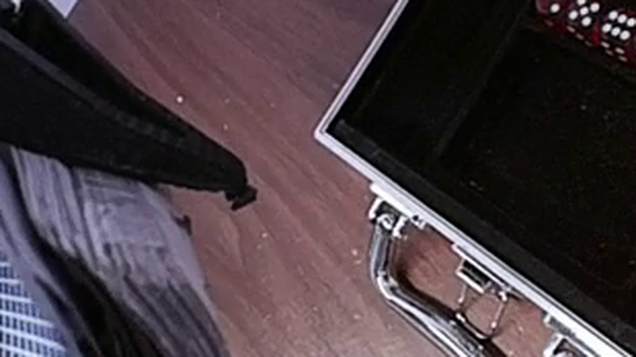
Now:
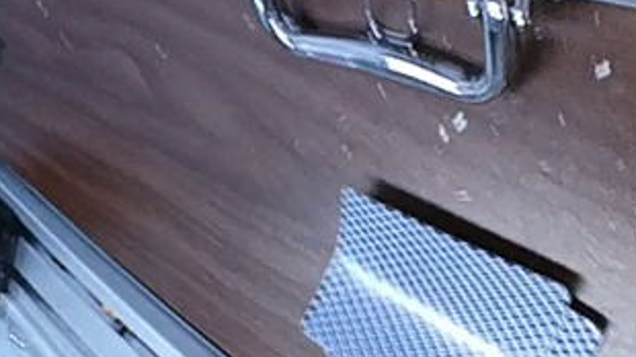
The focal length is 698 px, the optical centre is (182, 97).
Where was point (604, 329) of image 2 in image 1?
out of view
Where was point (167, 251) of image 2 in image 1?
out of view
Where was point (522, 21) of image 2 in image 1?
out of view
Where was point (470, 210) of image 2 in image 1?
out of view
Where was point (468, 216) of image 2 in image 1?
out of view
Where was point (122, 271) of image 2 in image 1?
out of view
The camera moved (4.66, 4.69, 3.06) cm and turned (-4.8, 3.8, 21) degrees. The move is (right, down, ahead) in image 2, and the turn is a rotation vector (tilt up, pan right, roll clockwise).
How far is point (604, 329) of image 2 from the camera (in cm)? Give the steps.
Match in image 1: out of view, so can't triangulate
Depth by eye ≈ 17.0 cm
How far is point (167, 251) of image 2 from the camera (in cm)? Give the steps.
Match in image 1: out of view, so can't triangulate
Depth by eye ≈ 31.5 cm
